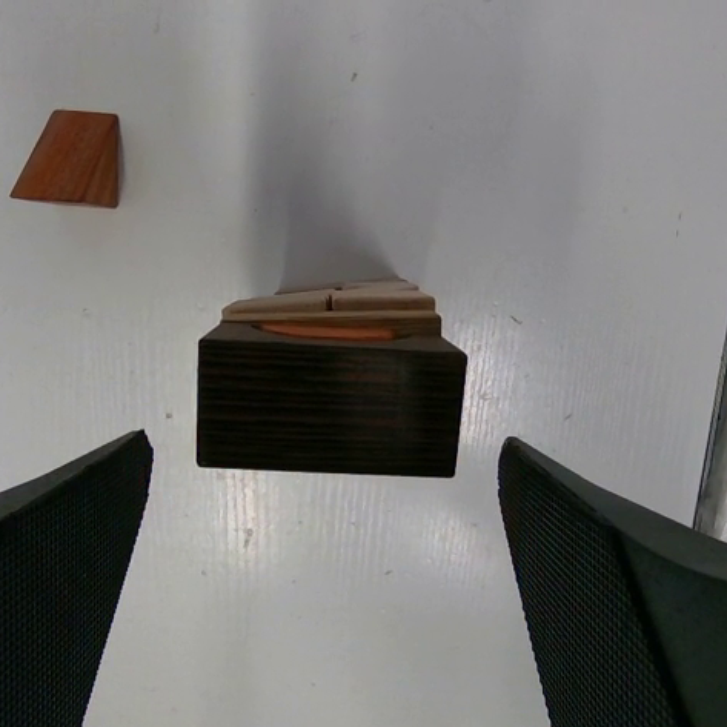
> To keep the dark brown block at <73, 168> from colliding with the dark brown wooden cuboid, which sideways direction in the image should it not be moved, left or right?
right
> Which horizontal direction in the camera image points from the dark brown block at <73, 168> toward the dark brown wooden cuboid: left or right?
right
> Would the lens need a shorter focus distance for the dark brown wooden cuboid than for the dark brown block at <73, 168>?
yes
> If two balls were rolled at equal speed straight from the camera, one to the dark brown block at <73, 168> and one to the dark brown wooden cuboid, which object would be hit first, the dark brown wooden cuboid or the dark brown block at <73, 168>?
the dark brown wooden cuboid
